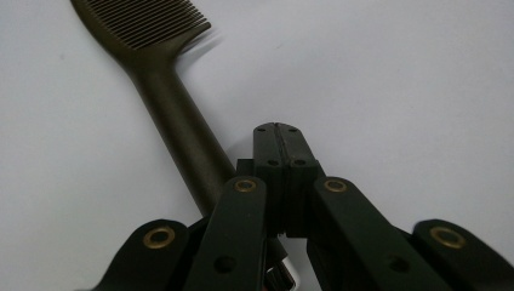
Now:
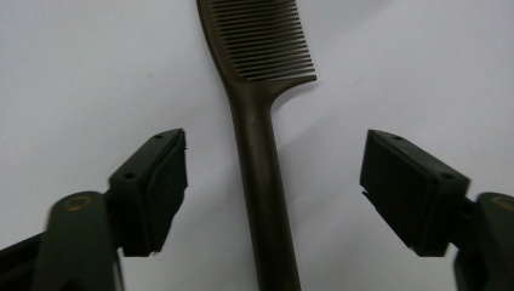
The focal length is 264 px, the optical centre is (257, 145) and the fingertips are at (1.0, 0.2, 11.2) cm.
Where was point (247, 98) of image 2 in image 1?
[146, 65]
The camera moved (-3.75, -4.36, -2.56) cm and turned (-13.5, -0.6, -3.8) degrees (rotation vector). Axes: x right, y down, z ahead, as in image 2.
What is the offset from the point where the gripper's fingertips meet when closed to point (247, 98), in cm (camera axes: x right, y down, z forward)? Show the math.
Match in image 1: (146, 65)
Lens distortion: small
With the camera's turn undone = (146, 65) rotated by (13.5, 0.6, 3.8) degrees = (145, -17)
Shift in y = -17 − 98 = -115 px
Pixels from centre = -17 − 145 = -162 px
Depth = (focal length × move down − pixels from centre × move ahead) / shift = (264 × (-4.36) − (-162) × (-2.56)) / (-115) = (-1151.04 − 414.72) / (-115) = -1565.76 / (-115) = 13.6 cm
Right of the camera = (x − centre x) × depth / focal length = (247 − 257) × 13.6 / 264 = -0.5 cm
Down from the camera = (y − centre y) × depth / focal length = (98 − 145) × 13.6 / 264 = -2.4 cm
Offset = (right, down, depth) − fingertips = (-0.5, -2.4, 13.6) − (1.0, 0.2, 11.2) = (-1.5, -2.6, 2.4) cm
Between the fingers? no
